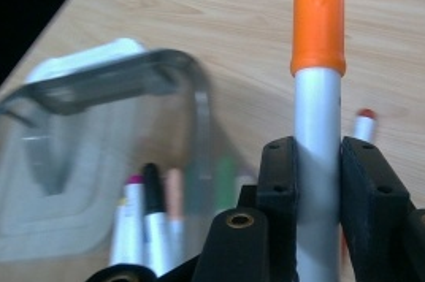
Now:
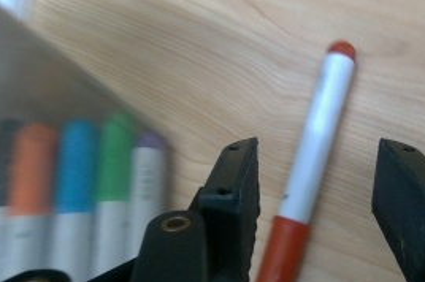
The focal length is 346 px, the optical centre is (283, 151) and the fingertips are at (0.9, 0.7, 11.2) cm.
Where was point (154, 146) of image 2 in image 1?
[249, 175]
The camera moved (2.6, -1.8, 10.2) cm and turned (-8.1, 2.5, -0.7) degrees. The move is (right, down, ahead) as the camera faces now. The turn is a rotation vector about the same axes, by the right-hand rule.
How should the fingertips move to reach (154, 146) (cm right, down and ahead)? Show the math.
Same point in image 1: (249, 175)
Lens distortion: small
Without the rotation = (249, 175) rotated by (8.1, -2.5, 0.7) degrees = (234, 125)
Shift in x = 234 − 154 = 80 px
Pixels from centre = 234 − 283 = -49 px
Depth = (focal length × move right − pixels from centre × move ahead) / shift = (346 × 2.6 − (-49) × 10.2) / 80 = (899.6 − (-499.8)) / 80 = 1399.4 / 80 = 17.5 cm
Right of the camera = (x − centre x) × depth / focal length = (154 − 283) × 17.5 / 346 = -6.5 cm
Down from the camera = (y − centre y) × depth / focal length = (146 − 151) × 17.5 / 346 = -0.3 cm
Offset = (right, down, depth) − fingertips = (-6.5, -0.3, 17.5) − (0.9, 0.7, 11.2) = (-7.4, -1.0, 6.3) cm
Between the fingers? no
